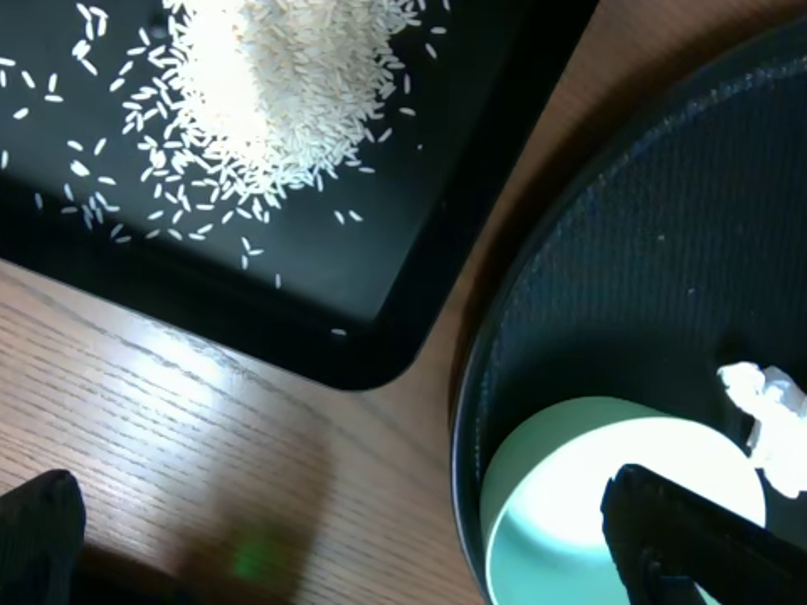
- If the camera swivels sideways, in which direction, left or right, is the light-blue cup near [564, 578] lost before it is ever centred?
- left
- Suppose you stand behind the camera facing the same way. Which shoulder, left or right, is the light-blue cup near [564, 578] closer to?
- right
